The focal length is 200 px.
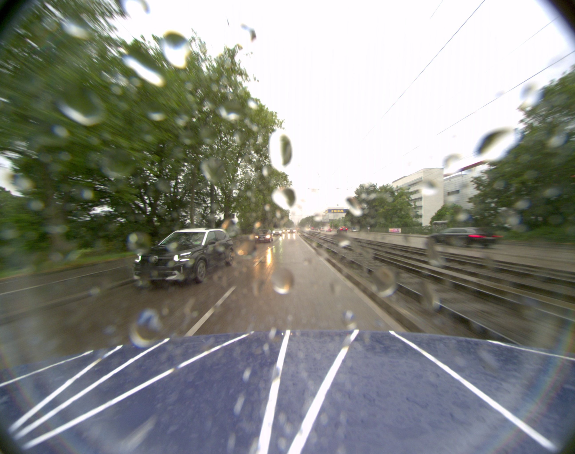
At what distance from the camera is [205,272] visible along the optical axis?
20.2 ft

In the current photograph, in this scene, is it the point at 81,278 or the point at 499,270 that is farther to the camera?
the point at 499,270

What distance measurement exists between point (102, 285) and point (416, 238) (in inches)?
1284

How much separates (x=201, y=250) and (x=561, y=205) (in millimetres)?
28824

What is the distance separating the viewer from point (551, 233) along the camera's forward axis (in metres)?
16.9

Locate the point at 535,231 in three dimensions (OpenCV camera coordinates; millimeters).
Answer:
(24389, 246, 19959)

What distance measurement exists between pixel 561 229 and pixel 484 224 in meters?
8.28

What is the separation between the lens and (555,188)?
2073 centimetres

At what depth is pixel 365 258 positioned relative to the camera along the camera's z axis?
36.4 ft

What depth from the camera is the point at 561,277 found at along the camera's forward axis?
6.04 m

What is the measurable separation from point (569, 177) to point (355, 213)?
47871 millimetres

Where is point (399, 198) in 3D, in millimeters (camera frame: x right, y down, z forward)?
(29457, -8048, 53653)

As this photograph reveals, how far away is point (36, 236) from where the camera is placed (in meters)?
14.1

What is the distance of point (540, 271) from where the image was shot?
7.38 meters

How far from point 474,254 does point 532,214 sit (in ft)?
44.9

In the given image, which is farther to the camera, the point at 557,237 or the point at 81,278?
the point at 557,237

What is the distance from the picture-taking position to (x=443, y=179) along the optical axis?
78202mm

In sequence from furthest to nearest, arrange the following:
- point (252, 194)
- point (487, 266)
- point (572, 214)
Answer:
1. point (252, 194)
2. point (572, 214)
3. point (487, 266)

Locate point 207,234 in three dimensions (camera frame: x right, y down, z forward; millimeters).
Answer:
(-2837, 200, 7069)

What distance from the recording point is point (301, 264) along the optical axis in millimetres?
9144

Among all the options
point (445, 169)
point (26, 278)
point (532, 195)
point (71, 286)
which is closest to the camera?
point (71, 286)

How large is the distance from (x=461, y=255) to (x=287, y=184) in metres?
26.4
